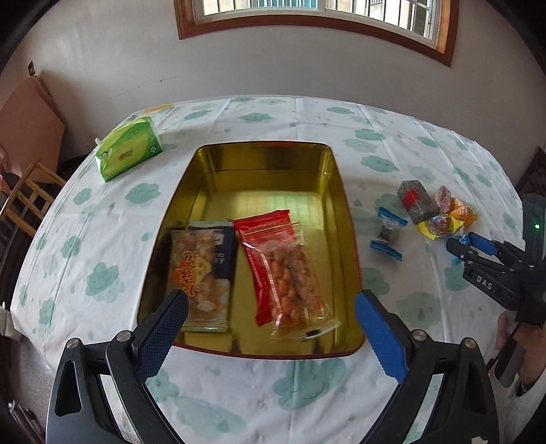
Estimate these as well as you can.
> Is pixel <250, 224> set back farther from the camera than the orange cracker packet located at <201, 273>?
Yep.
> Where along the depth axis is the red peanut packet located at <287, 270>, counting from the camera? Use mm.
170mm.
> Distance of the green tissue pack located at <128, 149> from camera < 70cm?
Yep.
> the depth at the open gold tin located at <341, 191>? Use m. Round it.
0.20m.
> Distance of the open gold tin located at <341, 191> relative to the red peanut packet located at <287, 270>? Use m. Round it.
0.10m.
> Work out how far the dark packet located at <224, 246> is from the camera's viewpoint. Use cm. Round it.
20cm.
